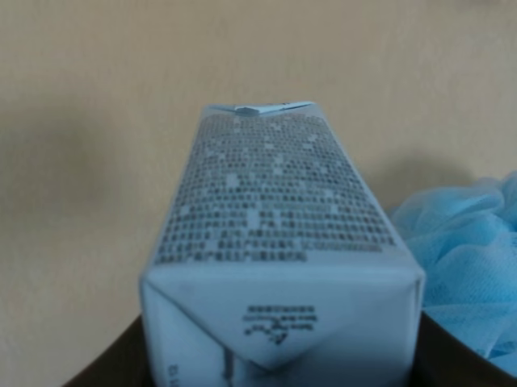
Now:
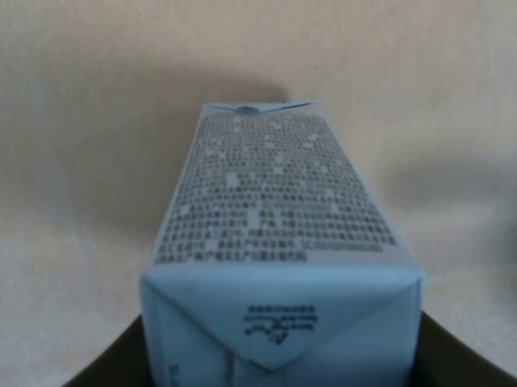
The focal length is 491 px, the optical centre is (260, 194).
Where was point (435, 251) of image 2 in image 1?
hidden
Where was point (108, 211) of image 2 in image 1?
[23, 322]
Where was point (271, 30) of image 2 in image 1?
[115, 197]
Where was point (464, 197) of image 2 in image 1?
hidden
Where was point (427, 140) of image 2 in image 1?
hidden
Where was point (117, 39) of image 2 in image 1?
[25, 215]
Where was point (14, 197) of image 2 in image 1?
out of view
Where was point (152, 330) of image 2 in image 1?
on the gripper
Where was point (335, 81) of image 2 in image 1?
[158, 220]
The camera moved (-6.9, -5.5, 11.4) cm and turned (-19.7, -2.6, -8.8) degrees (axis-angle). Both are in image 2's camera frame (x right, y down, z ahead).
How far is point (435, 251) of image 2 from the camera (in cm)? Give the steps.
In image 1: hidden, so can't triangulate
Estimated depth ≈ 20.0 cm
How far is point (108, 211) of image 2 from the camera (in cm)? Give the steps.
In image 1: (23, 322)
Lens distortion: small
With the camera's turn undone = (23, 322) rotated by (19.7, 2.6, 8.8) degrees = (50, 116)
Shift in y = 116 − 211 = -95 px
Pixels from centre = 116 − 194 = -78 px
Depth = (focal length × move down − pixels from centre × move ahead) ÷ shift = (491 × (-5.5) − (-78) × 11.4) ÷ (-95) = (-2700.5 − (-889.2)) ÷ (-95) = -1811.3 ÷ (-95) = 19.1 cm
